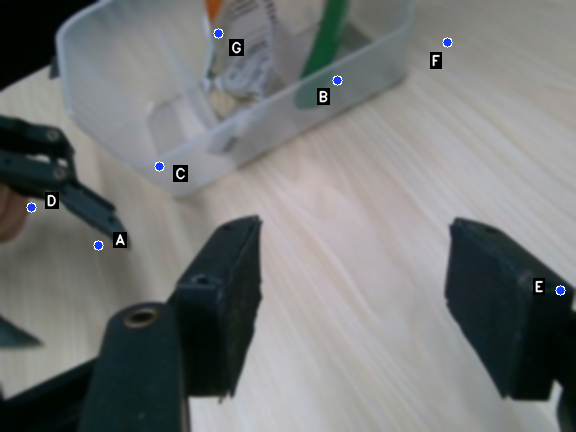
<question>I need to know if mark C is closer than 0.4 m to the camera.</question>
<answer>Yes</answer>
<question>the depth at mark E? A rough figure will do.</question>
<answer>Around 0.06 m</answer>
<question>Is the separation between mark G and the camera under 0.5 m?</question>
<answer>Yes</answer>
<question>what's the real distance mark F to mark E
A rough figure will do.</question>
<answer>Around 0.30 m</answer>
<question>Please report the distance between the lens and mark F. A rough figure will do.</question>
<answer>Around 0.31 m</answer>
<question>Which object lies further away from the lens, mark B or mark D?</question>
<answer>Mark D</answer>
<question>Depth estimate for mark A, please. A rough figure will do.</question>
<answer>Around 0.31 m</answer>
